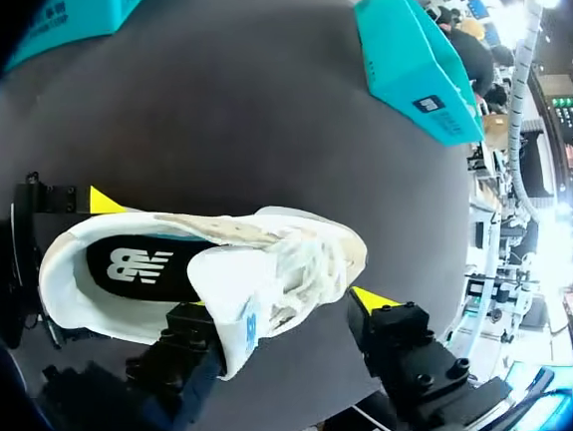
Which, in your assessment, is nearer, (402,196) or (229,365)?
(229,365)

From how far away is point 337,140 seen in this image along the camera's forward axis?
0.268 meters

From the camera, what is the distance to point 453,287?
531mm

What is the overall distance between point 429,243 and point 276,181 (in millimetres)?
393

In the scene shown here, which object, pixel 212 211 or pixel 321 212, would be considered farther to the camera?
pixel 321 212

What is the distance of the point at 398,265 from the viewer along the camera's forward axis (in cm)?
34.0

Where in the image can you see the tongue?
[237,316]

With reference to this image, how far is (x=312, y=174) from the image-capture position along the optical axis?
0.820 feet

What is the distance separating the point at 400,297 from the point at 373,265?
5.10 inches

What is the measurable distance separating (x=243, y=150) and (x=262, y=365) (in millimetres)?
263

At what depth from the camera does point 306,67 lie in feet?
0.797

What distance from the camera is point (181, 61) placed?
6.64 inches

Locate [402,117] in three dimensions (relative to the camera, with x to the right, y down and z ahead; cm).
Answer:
(23.4, -20.2, 34.8)

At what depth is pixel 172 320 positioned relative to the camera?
73 mm

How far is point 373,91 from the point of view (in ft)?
0.964

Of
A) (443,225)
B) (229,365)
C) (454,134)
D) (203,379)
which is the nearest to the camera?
(203,379)

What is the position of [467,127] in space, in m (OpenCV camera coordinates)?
(0.413, -0.203, 0.313)

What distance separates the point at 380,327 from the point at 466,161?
90.6 centimetres
